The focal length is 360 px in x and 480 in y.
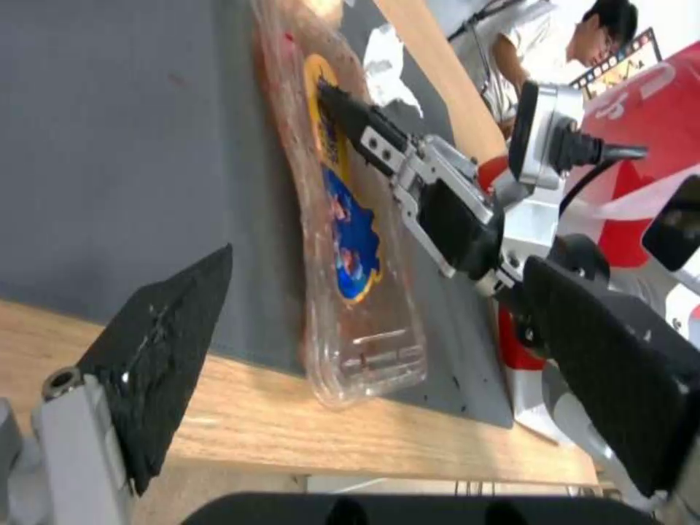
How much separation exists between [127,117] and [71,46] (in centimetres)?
2.9

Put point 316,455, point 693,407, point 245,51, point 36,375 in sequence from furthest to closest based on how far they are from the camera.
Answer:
point 245,51, point 316,455, point 36,375, point 693,407

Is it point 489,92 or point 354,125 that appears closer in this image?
point 354,125

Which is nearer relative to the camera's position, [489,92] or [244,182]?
[244,182]

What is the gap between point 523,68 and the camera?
1.928 metres

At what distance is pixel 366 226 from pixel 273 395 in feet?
0.341

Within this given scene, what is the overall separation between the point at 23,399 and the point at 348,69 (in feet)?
0.784

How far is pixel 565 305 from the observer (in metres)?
0.100

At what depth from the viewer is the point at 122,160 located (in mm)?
154

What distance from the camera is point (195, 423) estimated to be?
146 mm

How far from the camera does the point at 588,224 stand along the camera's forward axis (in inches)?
14.29

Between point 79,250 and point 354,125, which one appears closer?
point 79,250

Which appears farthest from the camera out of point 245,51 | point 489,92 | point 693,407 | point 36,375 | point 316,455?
point 489,92

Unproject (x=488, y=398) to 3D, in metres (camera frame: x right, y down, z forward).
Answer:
(0.148, 0.106, 0.371)

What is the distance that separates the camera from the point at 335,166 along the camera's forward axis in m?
0.225

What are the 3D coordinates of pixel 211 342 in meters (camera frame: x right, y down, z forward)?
(-0.062, 0.027, 0.162)

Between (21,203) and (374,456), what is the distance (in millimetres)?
194

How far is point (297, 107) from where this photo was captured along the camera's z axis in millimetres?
210

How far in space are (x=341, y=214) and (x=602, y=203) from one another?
0.288 m

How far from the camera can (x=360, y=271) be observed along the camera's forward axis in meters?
0.220

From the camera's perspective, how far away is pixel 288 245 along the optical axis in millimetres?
215

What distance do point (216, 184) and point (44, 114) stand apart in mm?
72

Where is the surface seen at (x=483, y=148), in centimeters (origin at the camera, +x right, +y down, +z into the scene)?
(27.1, -17.4, 70.9)
